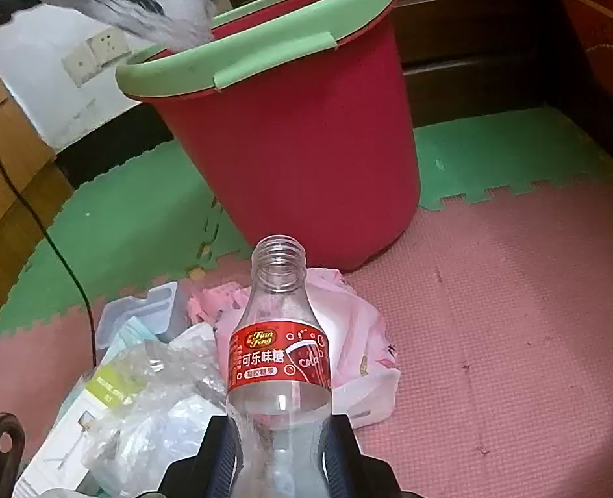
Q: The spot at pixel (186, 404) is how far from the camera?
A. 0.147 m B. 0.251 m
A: B
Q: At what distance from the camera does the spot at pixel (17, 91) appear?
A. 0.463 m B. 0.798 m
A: B
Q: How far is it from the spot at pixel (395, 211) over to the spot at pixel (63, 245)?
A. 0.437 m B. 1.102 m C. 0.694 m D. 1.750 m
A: C
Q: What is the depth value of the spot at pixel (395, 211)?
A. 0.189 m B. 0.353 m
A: B
